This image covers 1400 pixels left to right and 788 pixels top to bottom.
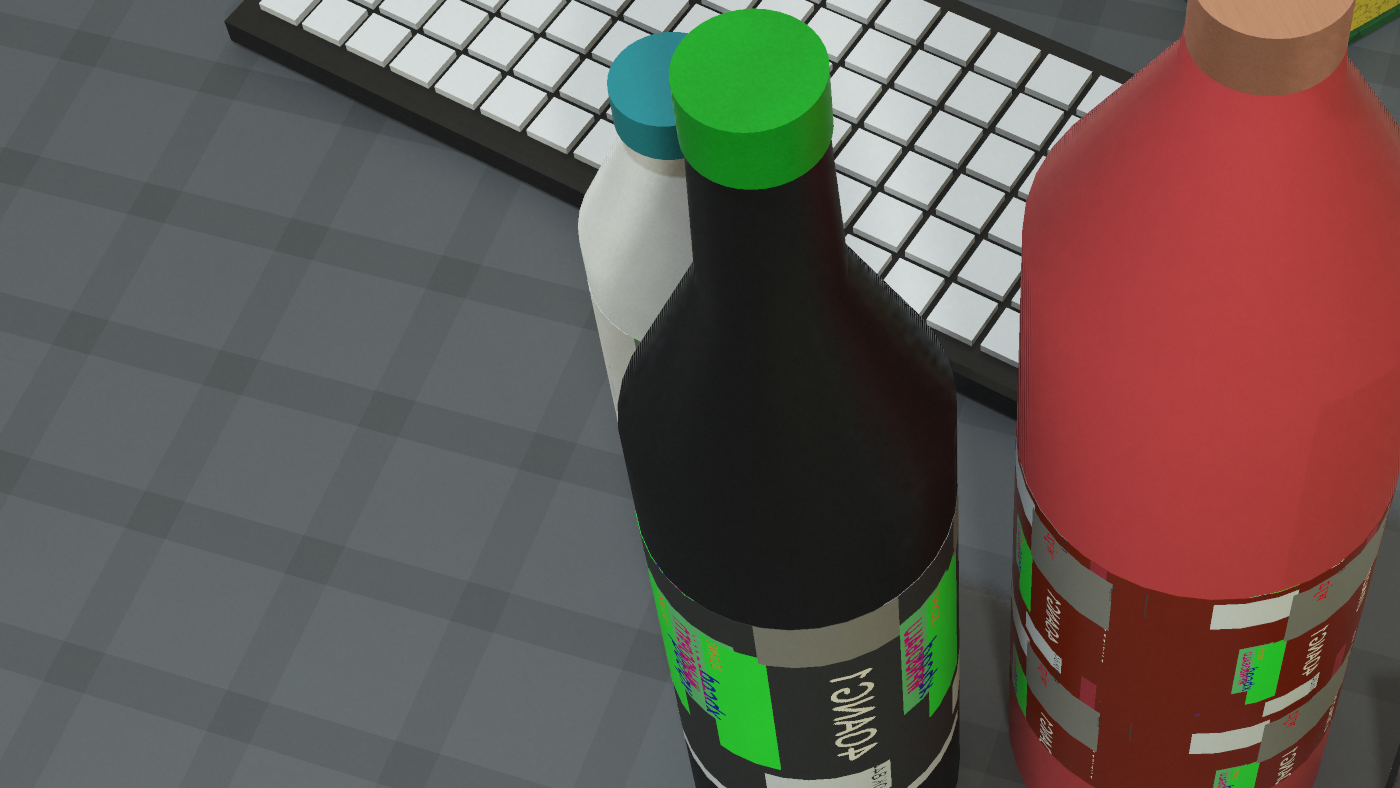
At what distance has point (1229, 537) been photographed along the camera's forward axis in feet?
1.79

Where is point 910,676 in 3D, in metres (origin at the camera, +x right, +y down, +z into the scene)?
(0.051, 0.069, 0.620)

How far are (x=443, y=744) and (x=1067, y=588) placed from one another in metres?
0.22

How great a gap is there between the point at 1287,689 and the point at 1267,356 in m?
0.14

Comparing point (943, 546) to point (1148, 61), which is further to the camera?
point (1148, 61)

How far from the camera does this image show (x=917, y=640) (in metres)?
0.61

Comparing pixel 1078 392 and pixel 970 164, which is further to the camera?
pixel 970 164

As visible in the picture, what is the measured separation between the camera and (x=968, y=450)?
0.78 metres

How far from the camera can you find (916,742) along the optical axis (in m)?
0.65

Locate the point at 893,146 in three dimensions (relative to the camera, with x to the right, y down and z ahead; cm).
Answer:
(6.2, -8.0, 82.2)

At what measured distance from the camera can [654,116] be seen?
618 millimetres

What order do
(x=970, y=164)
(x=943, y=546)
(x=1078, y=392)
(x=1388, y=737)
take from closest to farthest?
(x=1078, y=392) → (x=943, y=546) → (x=1388, y=737) → (x=970, y=164)

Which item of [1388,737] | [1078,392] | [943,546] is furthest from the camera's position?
[1388,737]

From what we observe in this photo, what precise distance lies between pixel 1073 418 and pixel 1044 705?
5.65 inches

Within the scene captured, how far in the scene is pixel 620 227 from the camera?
0.65 meters

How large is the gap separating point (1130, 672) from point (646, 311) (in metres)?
0.15

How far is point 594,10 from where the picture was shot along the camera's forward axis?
34.05 inches

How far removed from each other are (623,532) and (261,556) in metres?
0.11

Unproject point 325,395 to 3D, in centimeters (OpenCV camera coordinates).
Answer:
(-11.9, 0.0, 80.9)

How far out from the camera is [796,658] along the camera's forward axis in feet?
1.94

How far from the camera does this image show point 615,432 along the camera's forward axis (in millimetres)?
792

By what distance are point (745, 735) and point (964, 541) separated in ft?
0.48

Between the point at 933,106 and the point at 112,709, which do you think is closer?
the point at 112,709
